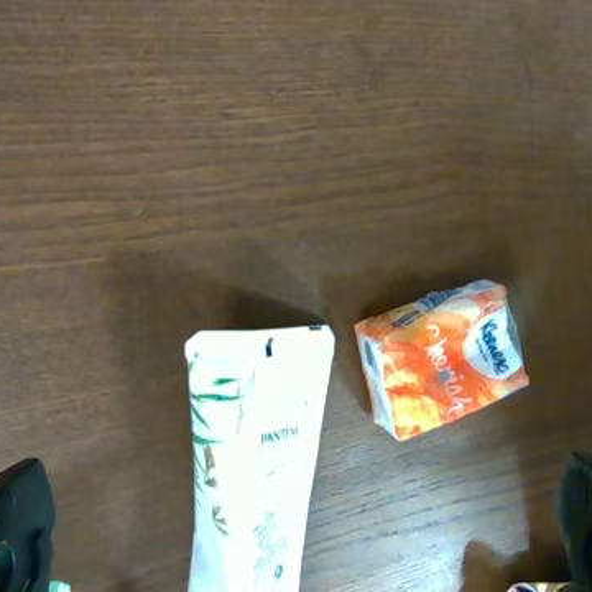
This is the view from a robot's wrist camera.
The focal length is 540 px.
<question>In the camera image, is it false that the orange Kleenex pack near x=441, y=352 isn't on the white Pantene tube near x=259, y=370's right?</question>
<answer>Yes</answer>
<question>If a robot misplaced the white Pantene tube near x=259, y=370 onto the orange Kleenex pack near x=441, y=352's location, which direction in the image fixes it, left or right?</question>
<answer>Left</answer>
